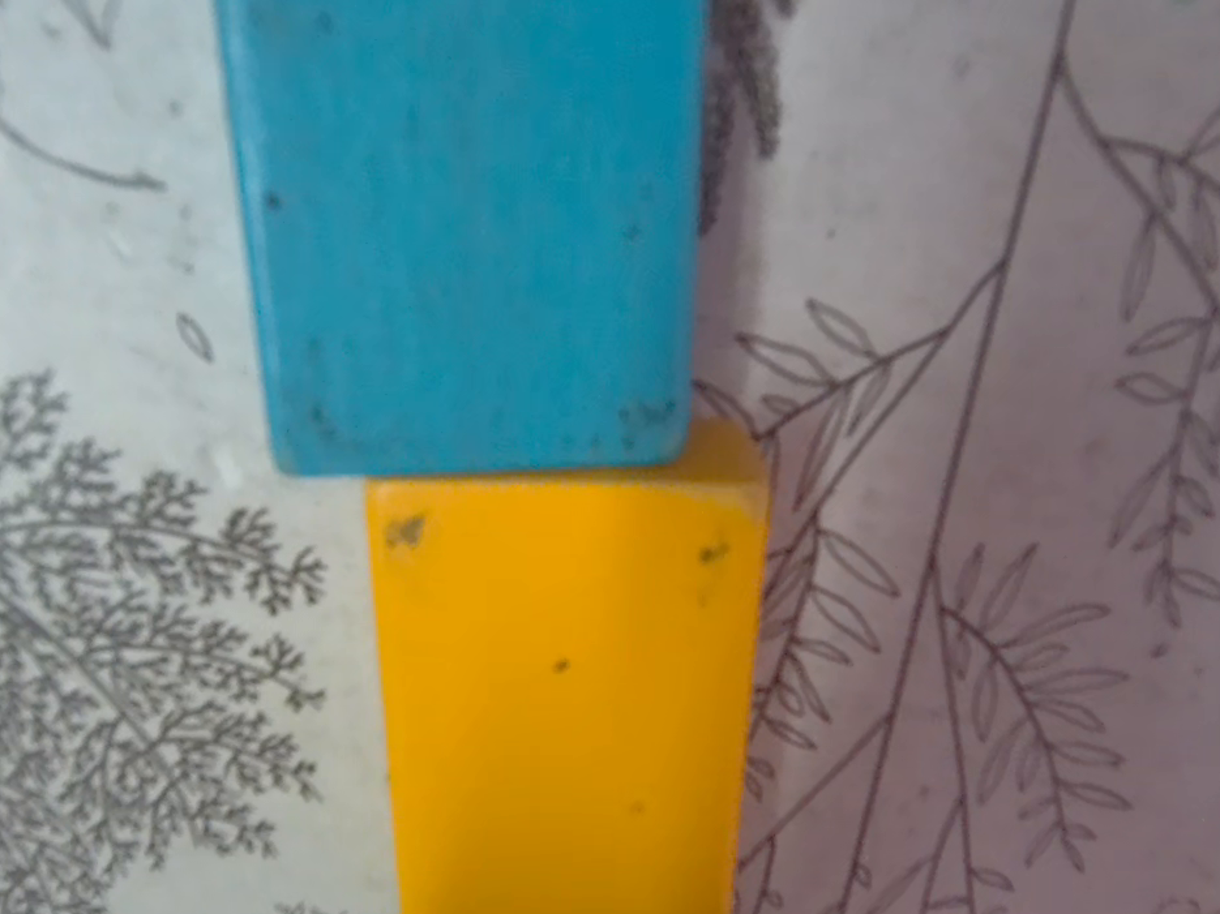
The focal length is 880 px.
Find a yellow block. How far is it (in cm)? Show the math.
Pixel: (560, 720)
Endpoints: (399, 888), (735, 860)
Size in pixels = sqrt((735 - 399)**2 + (888 - 860)**2) = 337 px
Real size ~ 2.9 cm
Depth = focal length * real size / size in pixels = 880 * 2.9 / 337 = 7.6 cm
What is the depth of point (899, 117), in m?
0.071
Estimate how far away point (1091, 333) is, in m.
0.079
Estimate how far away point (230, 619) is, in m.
0.081
